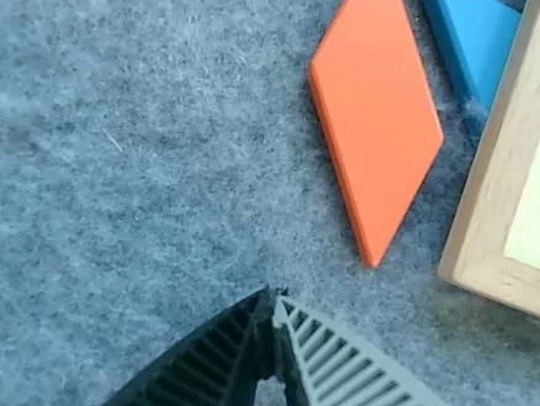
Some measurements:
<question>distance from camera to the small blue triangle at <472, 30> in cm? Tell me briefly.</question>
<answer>Somewhere near 12.9 cm.</answer>
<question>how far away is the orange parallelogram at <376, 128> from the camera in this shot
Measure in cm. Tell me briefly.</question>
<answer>12.6 cm from the camera.</answer>
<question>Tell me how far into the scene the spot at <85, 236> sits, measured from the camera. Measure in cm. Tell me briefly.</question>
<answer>Its depth is about 13.0 cm.</answer>
